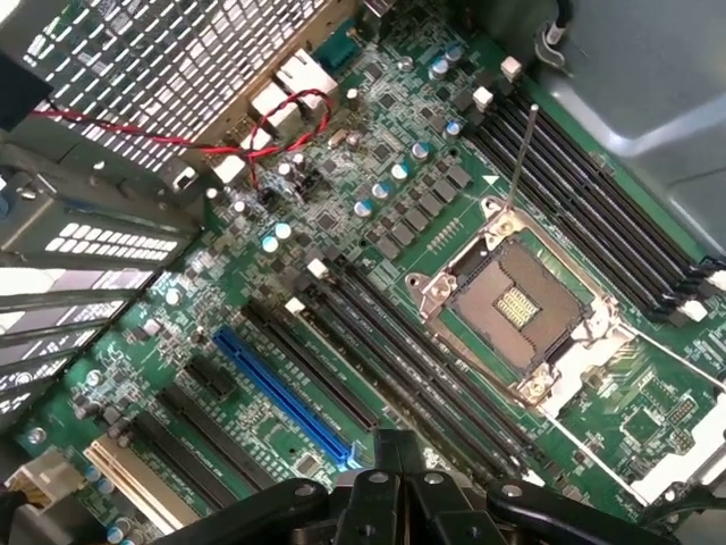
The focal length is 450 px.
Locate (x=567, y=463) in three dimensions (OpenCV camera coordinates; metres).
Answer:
(0.108, 0.098, 0.233)

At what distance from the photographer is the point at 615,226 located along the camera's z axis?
0.229 metres

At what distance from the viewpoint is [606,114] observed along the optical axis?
220mm

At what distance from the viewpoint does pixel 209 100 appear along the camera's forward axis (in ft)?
0.601

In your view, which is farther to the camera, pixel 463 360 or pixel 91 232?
pixel 463 360

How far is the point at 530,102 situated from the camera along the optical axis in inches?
9.03

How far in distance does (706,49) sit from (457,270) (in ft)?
0.425

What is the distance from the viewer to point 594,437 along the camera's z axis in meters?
0.233

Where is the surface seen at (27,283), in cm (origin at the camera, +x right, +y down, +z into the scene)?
(-11.0, 0.2, 14.6)

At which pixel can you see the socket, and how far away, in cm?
[516, 305], 23.3 cm

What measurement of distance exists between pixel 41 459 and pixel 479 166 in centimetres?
26.5

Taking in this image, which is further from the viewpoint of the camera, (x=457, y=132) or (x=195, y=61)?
(x=457, y=132)

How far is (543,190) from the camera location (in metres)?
0.233

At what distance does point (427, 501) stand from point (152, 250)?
0.162 meters

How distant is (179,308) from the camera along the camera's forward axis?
0.762 ft

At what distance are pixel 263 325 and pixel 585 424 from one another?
0.176 metres

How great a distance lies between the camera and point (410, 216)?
227 millimetres
